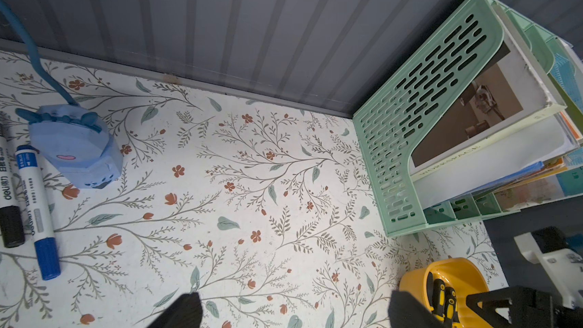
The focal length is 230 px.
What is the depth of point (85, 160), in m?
0.227
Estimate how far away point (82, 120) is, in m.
0.210
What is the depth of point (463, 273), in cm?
42.7
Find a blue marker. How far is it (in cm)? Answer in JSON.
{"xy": [43, 234], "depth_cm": 23.3}
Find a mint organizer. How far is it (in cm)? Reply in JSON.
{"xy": [407, 106], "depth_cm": 39.2}
